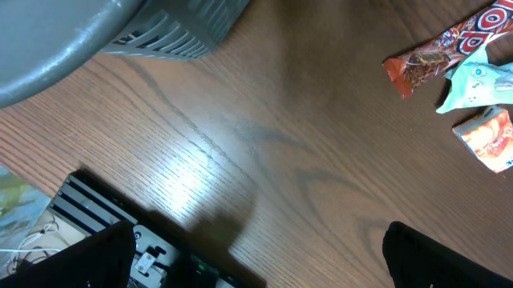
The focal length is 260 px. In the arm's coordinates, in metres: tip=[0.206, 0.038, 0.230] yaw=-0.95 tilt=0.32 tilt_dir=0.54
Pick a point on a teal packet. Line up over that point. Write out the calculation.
Teal packet: at (482, 88)
Spot straight below the gripper: (252, 144)
Gap right in the image ≈ 0.252 m
Gap up in the image ≈ 0.072 m
Image right, in the arm's axes = (cos(yaw), sin(yaw)) = (cos(-0.95), sin(-0.95)) = (0.582, -0.813)
Image up, in the arm's axes = (-sin(yaw), cos(yaw)) = (0.813, 0.582)
Move = gap right × image right + gap up × image up = 0.252 × (0.582, -0.813) + 0.072 × (0.813, 0.582) = (0.205, -0.163) m
New position = tip + move = (0.206, 0.038) + (0.205, -0.163) = (0.411, -0.125) m
Length of the move = √(0.205² + (-0.163)²) = 0.262 m
Lined up before moving (within 0.02 m)? 0.262 ≥ 0.02, so no
